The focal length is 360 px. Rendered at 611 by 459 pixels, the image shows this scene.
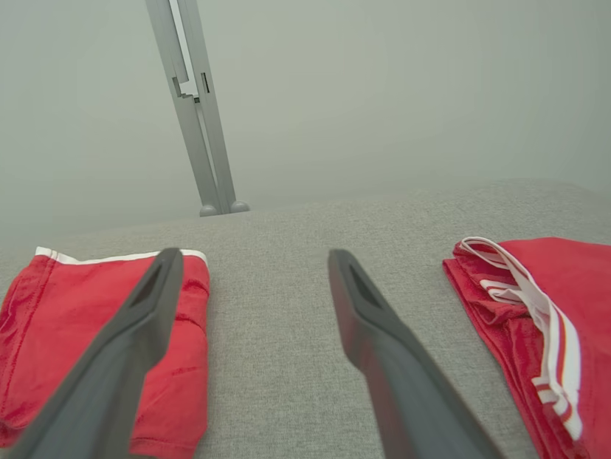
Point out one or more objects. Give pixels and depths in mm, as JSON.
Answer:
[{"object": "striped garment", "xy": [603, 340], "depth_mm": 238}, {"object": "red garment", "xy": [63, 332], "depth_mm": 228}]

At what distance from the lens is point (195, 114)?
0.668 m

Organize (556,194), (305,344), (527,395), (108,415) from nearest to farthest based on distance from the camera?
(108,415) < (527,395) < (305,344) < (556,194)

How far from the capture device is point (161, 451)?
0.608ft

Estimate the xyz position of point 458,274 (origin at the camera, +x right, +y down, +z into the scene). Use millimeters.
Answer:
(120, 36, 314)

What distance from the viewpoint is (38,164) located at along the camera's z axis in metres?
0.682

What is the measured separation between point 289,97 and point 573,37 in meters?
0.476

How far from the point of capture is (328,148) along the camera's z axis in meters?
0.725

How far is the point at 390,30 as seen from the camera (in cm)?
62.9

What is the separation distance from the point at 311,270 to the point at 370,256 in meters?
0.058

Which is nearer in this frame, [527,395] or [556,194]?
[527,395]

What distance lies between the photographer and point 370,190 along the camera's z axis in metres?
0.779

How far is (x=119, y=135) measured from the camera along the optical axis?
670mm

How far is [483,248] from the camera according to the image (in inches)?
12.25

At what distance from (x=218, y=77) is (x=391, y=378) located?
2.173 feet

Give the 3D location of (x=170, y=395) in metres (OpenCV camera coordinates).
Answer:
(-0.079, 0.099, 0.204)

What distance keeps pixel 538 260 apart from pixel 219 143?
563mm

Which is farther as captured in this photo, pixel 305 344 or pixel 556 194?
pixel 556 194
